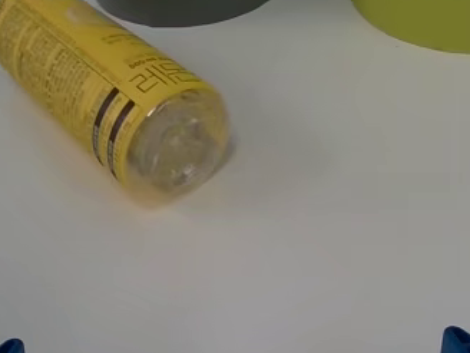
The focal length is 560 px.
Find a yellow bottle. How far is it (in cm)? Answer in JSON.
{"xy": [154, 125], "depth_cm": 24.8}
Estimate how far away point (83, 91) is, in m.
0.264
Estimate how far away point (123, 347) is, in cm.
23.4
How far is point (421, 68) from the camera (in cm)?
35.3
